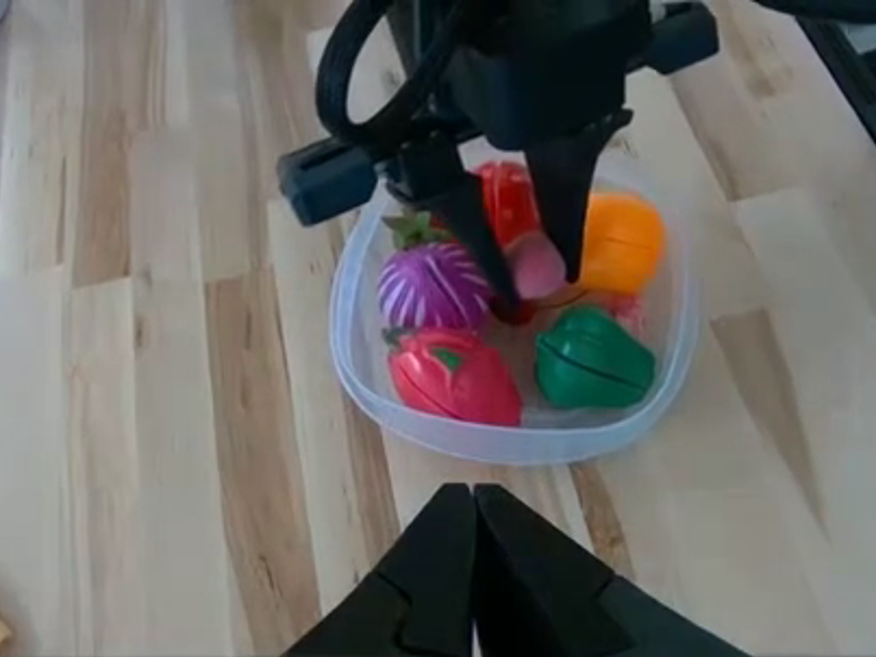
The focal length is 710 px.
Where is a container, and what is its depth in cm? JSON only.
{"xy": [566, 436], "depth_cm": 33.4}
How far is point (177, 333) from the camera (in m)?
0.40
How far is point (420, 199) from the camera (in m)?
0.27
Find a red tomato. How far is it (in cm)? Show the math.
Position in the image: (448, 370)
Edge pixels: (390, 365), (513, 383)
Span in pixels = √((513 - 390)² + (383 - 365)²) = 124 px
Actual span ≈ 6.0 cm
Distance from the camera = focal length × actual span / span in pixels = 710 × 6.0 / 124 = 34.4 cm
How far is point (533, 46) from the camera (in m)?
0.22
